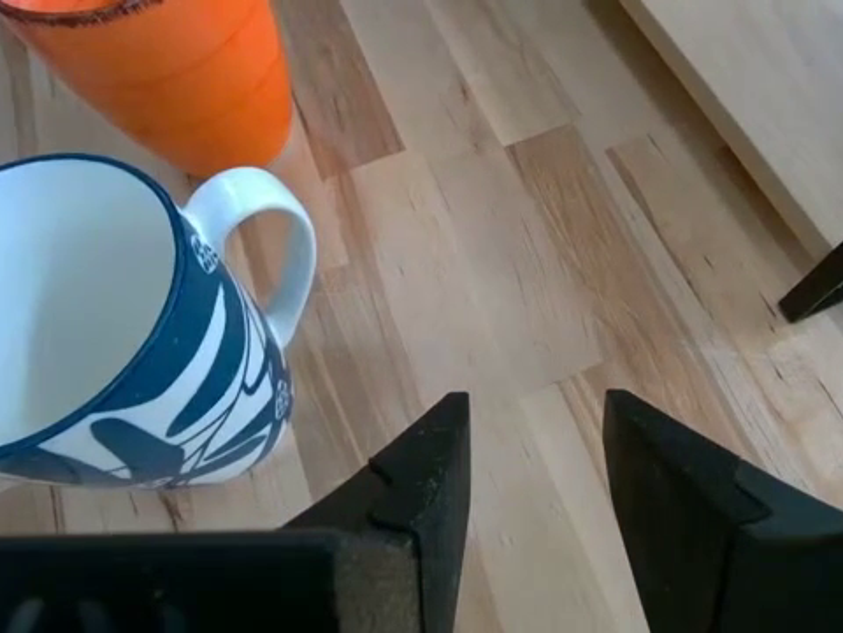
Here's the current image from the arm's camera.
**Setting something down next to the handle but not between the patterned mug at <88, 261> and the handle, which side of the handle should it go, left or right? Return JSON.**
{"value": "right"}

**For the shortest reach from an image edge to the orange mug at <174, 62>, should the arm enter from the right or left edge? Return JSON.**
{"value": "left"}

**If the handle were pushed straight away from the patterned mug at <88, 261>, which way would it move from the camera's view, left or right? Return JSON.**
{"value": "right"}

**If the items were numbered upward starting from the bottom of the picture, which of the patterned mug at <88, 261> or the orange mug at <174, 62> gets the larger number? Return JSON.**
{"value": "the orange mug"}

